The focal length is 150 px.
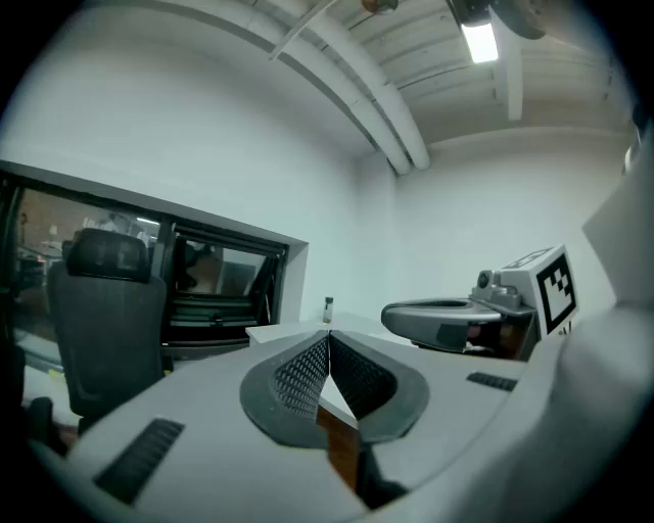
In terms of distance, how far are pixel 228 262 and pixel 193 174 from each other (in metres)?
0.681

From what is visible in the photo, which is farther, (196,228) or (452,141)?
(452,141)

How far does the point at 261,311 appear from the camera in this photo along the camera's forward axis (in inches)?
48.18

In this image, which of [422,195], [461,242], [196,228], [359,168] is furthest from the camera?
[359,168]

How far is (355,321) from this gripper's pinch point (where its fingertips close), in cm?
126.4

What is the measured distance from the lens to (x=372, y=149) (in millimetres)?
1545

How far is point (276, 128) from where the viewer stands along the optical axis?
0.946 m

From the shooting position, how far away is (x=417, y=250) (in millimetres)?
1343

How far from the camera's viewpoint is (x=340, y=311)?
149.8 centimetres

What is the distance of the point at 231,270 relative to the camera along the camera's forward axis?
1.108 m

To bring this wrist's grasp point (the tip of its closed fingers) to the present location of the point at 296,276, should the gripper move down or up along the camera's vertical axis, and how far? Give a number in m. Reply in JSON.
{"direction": "down", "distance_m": 0.081}

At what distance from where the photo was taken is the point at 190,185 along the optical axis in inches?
23.42

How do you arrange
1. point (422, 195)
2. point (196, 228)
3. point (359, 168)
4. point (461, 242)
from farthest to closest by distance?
1. point (359, 168)
2. point (422, 195)
3. point (461, 242)
4. point (196, 228)

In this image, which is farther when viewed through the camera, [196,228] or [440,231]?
[440,231]

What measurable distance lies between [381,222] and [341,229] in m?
0.408

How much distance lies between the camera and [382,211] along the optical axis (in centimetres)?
141.5

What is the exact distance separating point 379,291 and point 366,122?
1.457 m

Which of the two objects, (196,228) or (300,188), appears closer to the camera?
(196,228)

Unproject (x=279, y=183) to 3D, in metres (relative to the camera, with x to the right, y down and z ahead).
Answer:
(-0.340, -0.541, 1.015)

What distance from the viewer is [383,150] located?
130.2 cm

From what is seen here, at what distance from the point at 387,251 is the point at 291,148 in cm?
119.8

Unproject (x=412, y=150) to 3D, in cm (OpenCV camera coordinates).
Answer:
(81.7, -103.8, 118.7)

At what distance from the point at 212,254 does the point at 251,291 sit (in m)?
0.455

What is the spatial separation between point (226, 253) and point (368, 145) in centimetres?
182.0

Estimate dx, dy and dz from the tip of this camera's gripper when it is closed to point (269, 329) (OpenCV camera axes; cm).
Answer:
(-35.5, 37.3, 73.8)

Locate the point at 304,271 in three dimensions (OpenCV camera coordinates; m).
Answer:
(-0.171, 0.093, 1.134)

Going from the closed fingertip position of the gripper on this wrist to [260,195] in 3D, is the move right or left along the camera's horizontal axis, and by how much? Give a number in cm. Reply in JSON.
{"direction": "left", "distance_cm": 44.0}
